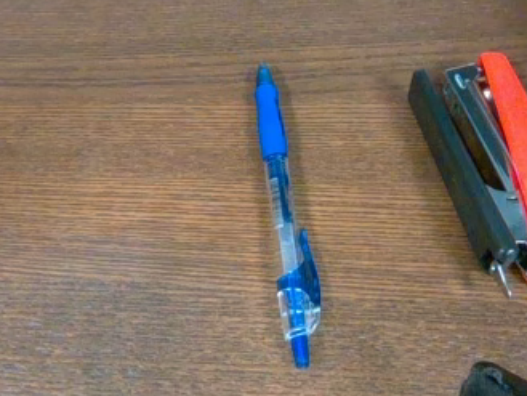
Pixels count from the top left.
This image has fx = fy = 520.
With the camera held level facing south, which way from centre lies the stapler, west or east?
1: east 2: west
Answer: 2: west
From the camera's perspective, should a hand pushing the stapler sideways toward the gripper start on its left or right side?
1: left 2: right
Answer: 2: right
